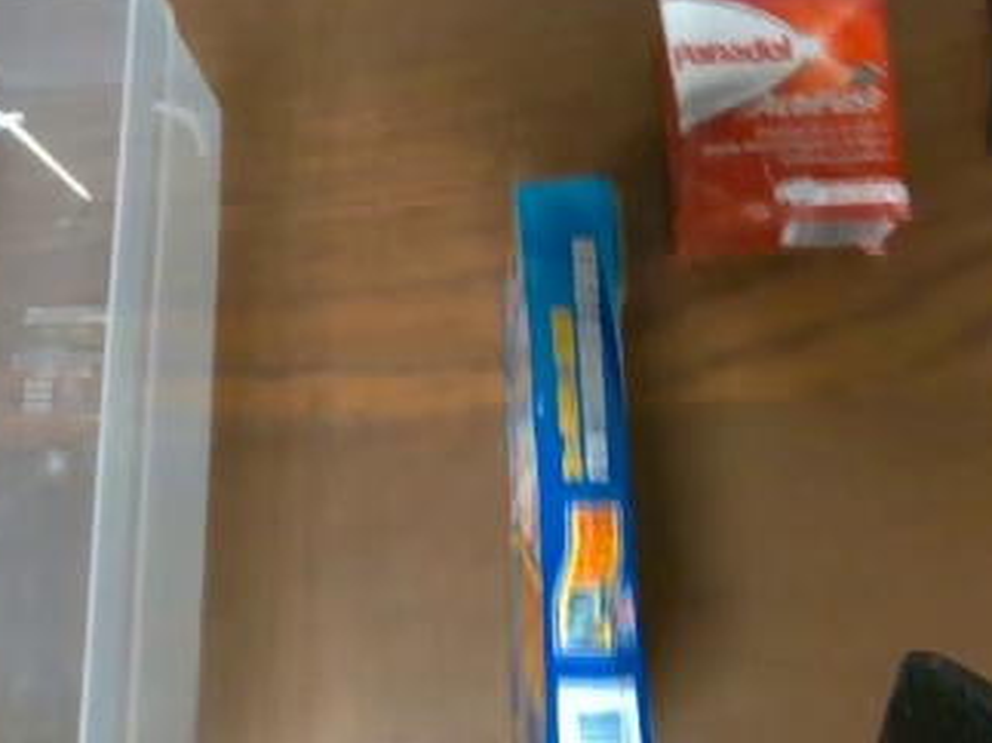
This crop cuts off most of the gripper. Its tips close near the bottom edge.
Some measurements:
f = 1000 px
Input: Please state the horizontal and vertical adjustment that aligns the gripper's axis with the blue pack. Answer in a sentence.
Output: Lining the jaws up with the blue pack requires a translation of 0.043 m to the right and 0.094 m down.
Input: Looking down the gripper's axis, how far ahead of the tips is the blue pack? Answer in a sentence.
Output: The remaining forward travel before the fingers are even with the blue pack is 0.093 m.
